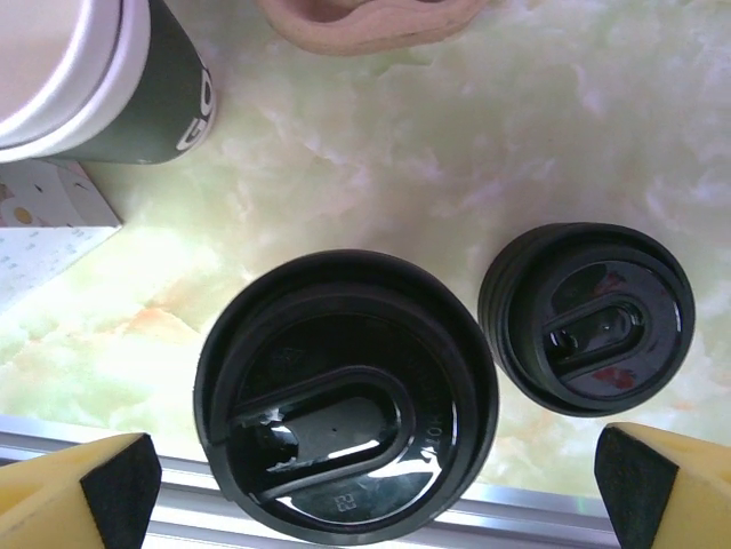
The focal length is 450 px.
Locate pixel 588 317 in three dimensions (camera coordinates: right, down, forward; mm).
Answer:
(95, 18, 191)

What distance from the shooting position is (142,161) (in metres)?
0.197

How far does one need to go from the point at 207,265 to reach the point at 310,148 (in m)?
0.082

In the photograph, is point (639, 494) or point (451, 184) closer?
point (639, 494)

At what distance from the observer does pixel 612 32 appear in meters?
0.220

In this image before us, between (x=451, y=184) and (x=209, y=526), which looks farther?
(x=209, y=526)

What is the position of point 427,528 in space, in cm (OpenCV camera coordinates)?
(3.4, 14.5, 25.2)

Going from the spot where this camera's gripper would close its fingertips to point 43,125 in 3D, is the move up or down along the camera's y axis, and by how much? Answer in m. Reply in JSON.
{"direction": "up", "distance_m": 0.075}

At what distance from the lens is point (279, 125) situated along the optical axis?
22.7 centimetres

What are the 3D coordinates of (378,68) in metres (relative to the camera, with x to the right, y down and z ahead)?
(0.005, -0.104, 0.223)

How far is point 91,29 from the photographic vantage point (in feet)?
0.340

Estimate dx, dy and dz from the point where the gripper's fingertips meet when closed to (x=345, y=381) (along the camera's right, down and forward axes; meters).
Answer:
(-0.008, -0.009, 0.021)

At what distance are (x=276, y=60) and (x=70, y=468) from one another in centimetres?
20.5

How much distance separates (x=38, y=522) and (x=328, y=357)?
65 millimetres

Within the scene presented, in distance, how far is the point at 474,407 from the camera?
0.390ft

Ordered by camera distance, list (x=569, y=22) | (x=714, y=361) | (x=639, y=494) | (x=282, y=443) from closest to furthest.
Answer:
(x=639, y=494)
(x=282, y=443)
(x=569, y=22)
(x=714, y=361)

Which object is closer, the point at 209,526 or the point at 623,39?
the point at 623,39

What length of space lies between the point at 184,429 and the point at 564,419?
212mm

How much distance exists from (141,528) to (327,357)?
0.174ft

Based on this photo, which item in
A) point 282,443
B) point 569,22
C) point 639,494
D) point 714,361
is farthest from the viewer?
point 714,361

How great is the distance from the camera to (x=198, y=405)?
117 millimetres

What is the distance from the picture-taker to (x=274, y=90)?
0.225m

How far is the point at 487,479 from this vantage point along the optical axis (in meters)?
0.249

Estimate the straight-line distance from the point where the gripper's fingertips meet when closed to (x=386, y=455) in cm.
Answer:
2.7

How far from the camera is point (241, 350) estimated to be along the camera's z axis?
0.371ft

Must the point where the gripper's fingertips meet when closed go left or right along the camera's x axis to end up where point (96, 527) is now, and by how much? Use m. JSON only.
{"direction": "left", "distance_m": 0.048}

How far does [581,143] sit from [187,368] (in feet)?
0.789
